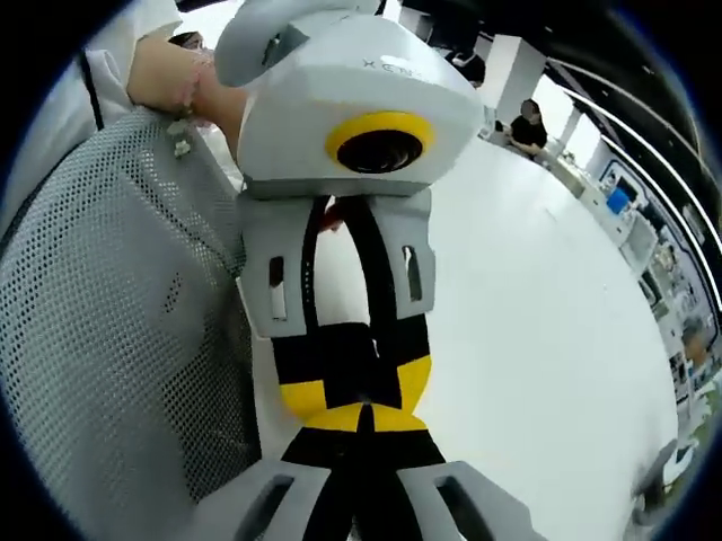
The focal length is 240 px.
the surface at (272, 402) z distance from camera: 13 cm.
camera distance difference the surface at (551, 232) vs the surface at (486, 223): 5 cm.
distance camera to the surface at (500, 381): 16 cm.
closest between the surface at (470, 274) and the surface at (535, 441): The surface at (535, 441).
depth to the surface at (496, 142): 170 cm.
